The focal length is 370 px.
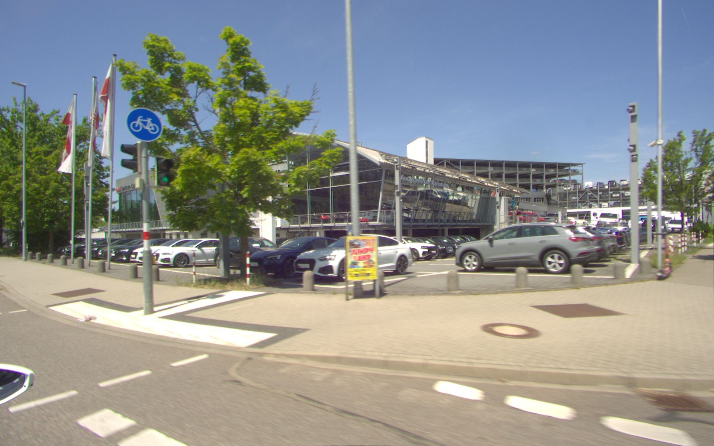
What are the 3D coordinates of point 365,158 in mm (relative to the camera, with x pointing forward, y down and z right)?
(30219, -5677, 693)

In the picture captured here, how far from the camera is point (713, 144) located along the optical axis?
67.5 ft

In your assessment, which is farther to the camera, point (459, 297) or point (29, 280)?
point (29, 280)

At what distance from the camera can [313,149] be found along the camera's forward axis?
1083 cm

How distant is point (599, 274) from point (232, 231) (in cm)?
1087

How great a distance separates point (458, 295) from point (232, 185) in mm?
6796

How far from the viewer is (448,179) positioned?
3675 centimetres

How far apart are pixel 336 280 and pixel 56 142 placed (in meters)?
30.7

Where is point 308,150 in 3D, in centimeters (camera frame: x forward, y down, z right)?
(1093, -228, -145)

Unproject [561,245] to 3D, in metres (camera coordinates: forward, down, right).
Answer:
(11.27, 0.48, 6.30)

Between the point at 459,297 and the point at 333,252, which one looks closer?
the point at 459,297

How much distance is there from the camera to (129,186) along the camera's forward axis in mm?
64926

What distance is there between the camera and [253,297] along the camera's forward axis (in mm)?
7896

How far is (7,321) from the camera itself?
6604 millimetres

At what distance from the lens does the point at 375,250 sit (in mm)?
7471

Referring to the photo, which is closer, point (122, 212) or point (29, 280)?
point (29, 280)

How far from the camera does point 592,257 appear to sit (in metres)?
10.9

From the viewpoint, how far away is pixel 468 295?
306 inches

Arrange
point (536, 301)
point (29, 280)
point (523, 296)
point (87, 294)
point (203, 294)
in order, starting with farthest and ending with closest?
point (29, 280)
point (87, 294)
point (203, 294)
point (523, 296)
point (536, 301)

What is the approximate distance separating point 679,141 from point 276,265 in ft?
80.1

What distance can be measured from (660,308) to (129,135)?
10097 mm

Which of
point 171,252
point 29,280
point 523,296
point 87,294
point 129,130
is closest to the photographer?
point 129,130

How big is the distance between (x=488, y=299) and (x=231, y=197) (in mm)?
6309
